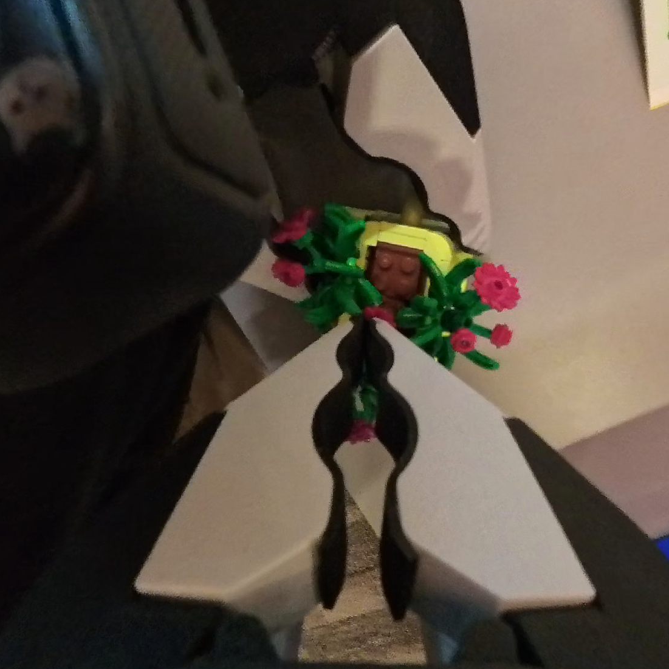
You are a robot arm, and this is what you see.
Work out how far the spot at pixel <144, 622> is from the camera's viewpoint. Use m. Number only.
0.060

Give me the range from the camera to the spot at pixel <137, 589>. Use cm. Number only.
6.4

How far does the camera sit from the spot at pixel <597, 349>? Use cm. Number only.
20.1

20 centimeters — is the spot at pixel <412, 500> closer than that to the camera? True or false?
True

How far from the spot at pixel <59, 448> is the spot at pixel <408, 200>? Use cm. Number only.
17.6

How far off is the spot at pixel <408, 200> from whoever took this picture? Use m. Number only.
0.189

